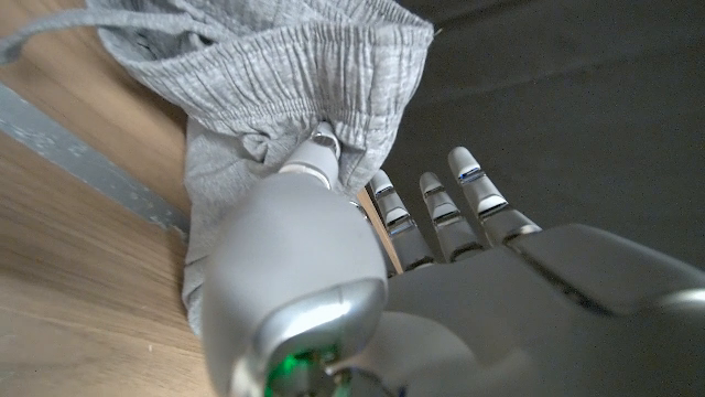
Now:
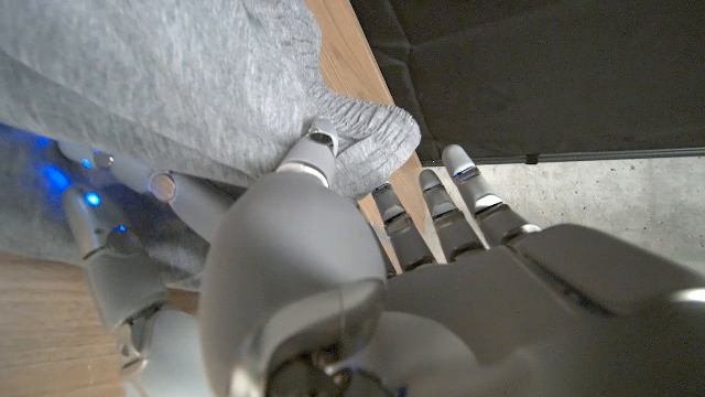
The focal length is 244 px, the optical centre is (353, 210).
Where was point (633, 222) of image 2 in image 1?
hidden
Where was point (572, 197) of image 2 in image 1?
hidden
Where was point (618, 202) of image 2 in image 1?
hidden
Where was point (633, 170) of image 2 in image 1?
hidden
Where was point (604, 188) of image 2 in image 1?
hidden
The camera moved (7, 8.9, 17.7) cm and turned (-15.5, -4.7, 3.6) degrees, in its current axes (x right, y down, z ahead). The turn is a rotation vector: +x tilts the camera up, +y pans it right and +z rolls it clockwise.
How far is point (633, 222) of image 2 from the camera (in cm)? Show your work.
In image 1: hidden, so can't triangulate
Depth ≈ 61.6 cm
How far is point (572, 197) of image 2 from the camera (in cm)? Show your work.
In image 1: hidden, so can't triangulate
Depth ≈ 67.7 cm
